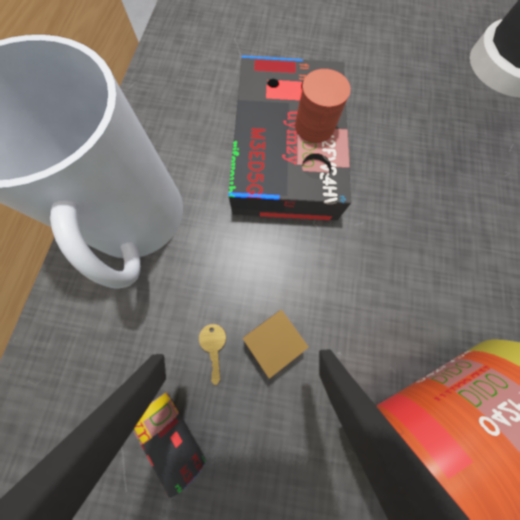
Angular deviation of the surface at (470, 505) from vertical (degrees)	82
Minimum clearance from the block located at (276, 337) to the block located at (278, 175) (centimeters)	8
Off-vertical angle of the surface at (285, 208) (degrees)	0
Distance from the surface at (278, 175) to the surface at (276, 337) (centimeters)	12
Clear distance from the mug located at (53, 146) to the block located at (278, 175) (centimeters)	4
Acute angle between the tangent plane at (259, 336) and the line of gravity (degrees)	90
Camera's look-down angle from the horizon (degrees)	75
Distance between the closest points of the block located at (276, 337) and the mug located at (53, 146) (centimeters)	8
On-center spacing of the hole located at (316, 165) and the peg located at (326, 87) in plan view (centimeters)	4
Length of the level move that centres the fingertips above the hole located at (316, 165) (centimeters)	15
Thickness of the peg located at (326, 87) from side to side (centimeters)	3
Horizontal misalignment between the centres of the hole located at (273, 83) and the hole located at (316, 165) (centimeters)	9
